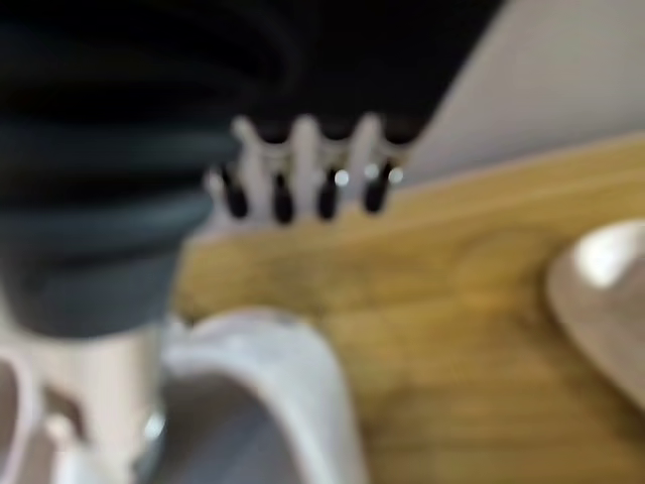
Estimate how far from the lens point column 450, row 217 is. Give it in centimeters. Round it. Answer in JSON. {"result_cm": 33}
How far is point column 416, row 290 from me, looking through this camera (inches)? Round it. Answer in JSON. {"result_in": 12}
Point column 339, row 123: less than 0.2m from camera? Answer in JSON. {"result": true}
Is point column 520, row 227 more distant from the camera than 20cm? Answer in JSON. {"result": true}
